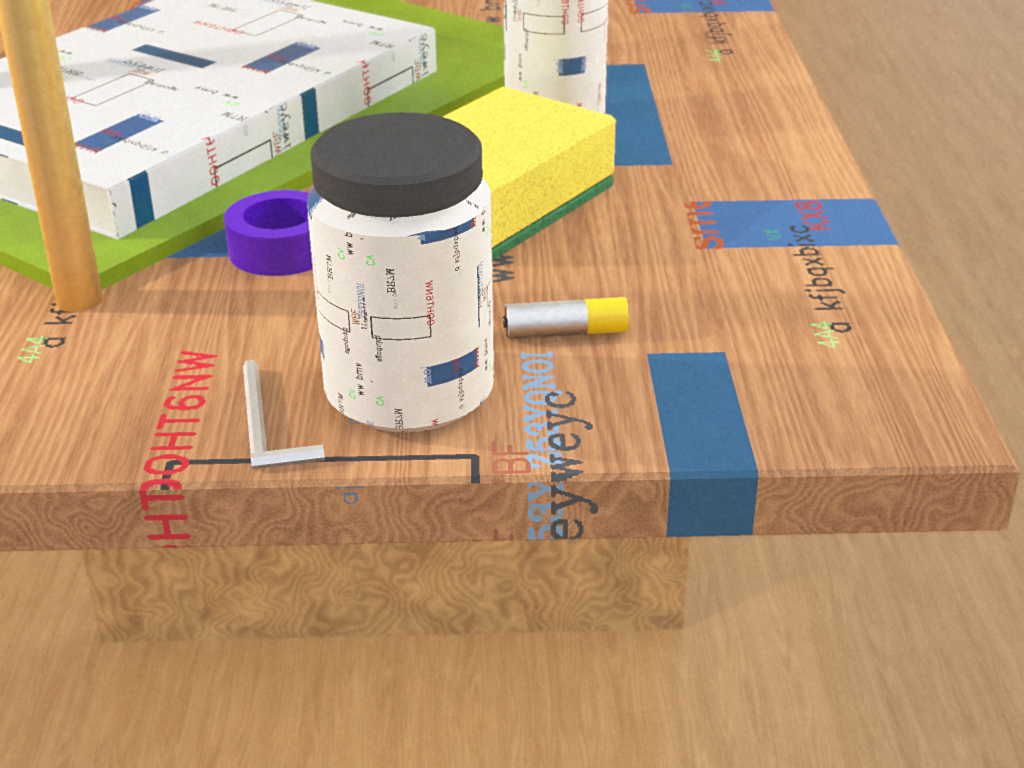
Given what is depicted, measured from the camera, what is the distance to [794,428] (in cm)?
54.9

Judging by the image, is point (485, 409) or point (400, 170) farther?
point (485, 409)

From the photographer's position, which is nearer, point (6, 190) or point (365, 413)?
point (365, 413)

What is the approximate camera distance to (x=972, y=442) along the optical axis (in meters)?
0.541

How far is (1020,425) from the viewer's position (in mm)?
1868

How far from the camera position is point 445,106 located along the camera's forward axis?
0.798 m

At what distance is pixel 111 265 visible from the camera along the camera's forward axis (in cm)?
64.5

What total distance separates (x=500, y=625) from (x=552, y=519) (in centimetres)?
103.1

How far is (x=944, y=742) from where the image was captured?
141.7cm

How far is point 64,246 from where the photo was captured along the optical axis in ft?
2.001

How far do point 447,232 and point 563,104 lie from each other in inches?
9.38

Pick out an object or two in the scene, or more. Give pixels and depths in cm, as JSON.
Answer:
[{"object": "book", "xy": [207, 96], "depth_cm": 74.3}, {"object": "hex key", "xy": [258, 429], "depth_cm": 54.2}]

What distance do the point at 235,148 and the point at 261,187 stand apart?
24mm

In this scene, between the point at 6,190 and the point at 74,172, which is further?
the point at 6,190

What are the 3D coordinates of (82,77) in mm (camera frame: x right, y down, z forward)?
(-224, -160, 766)

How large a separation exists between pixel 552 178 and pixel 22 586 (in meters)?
1.140

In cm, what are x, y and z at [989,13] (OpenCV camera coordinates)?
(103.8, -80.6, 319.4)

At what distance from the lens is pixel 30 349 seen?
0.601 metres
